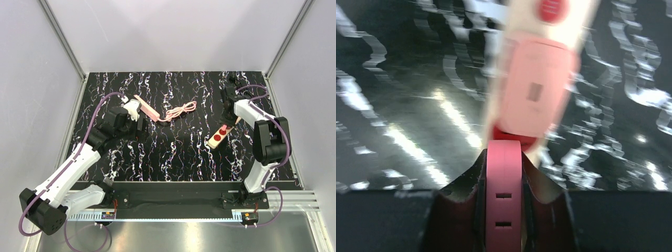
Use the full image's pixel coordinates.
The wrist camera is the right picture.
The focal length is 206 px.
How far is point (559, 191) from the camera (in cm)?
7.6
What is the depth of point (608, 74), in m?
0.158
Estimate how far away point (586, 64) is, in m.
0.154
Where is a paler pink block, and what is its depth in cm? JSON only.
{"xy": [535, 92], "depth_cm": 12.3}
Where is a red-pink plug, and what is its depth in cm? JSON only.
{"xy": [504, 199], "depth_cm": 9.9}
